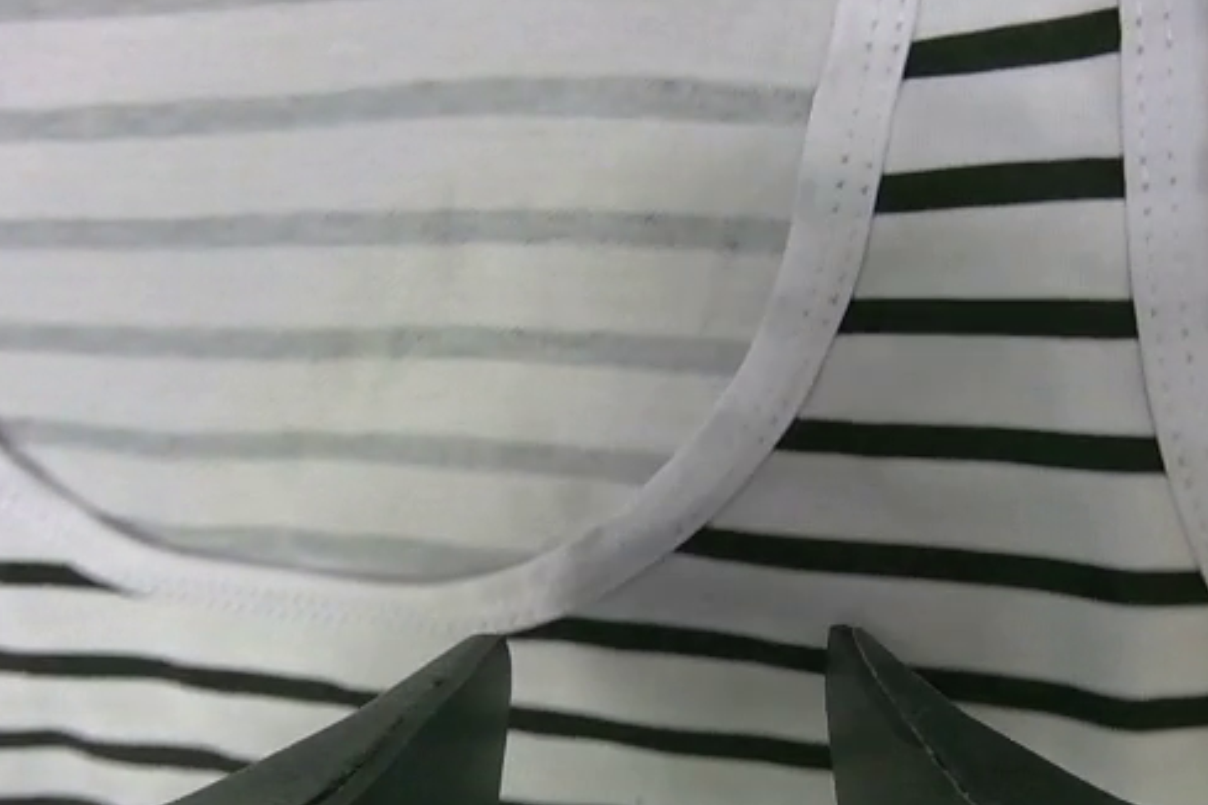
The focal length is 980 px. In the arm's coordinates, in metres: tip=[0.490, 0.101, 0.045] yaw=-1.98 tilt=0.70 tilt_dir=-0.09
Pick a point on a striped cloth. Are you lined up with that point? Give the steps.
Striped cloth: at (142, 344)
Going straight down, the gripper lands at: (689, 629)
Error right in the picture: about -0.099 m
Error up in the picture: about 0.048 m
Picture right, in the arm's axes = (cos(yaw), sin(yaw)) = (cos(-1.98), sin(-1.98)) = (-0.398, -0.917)
Picture up, in the arm's axes = (-sin(yaw), cos(yaw)) = (0.917, -0.398)
Move = error right * picture right + error up * picture up = -0.099 * (-0.398, -0.917) + 0.048 * (0.917, -0.398) = (0.083, 0.072) m
Target = tip + move = (0.490, 0.101) + (0.083, 0.072) = (0.573, 0.173) m
Distance to move = sqrt(0.083^2 + 0.072^2) = 0.110 m
Lined up (within 0.02 m)? 0.110 >= 0.02, so no
